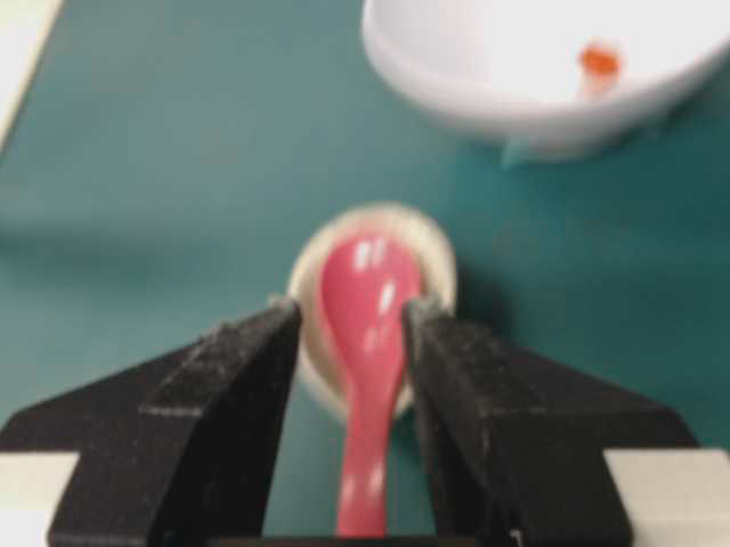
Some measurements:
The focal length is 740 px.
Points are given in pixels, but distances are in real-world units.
spatial distance point (323, 519) to point (35, 248): 23.1 cm
depth at point (335, 65): 40.2 cm
estimated depth of point (493, 292): 28.4 cm
foreground pick, point (323, 519) vs point (35, 248): Point (323, 519)
camera-nearest of point (594, 267) and point (362, 131): Point (594, 267)
camera range to point (438, 149): 34.2 cm
est. distance point (493, 292) to point (438, 149): 8.8 cm
